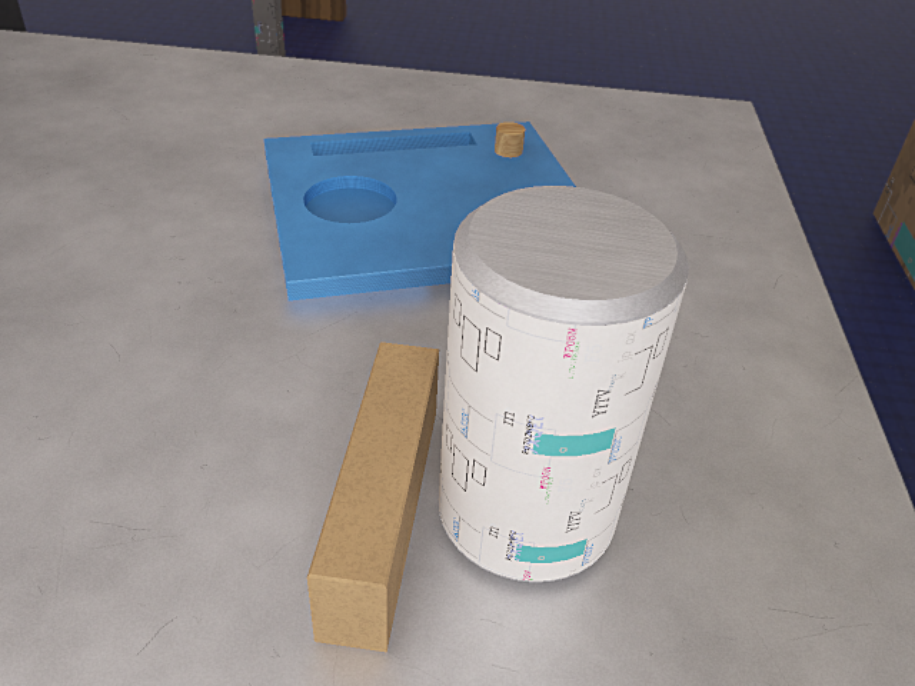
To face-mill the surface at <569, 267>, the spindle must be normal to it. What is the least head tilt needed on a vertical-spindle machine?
approximately 0 degrees
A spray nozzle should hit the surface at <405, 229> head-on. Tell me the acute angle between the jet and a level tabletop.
approximately 90 degrees
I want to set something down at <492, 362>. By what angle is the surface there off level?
approximately 90 degrees
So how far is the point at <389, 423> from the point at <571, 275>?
approximately 10.1cm
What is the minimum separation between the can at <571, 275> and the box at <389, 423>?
approximately 0.8cm
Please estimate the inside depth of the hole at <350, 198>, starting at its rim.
approximately 0.8cm
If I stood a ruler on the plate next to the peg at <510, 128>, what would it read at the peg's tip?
approximately 1.5cm
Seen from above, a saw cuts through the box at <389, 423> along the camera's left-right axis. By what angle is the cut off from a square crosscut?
approximately 5 degrees
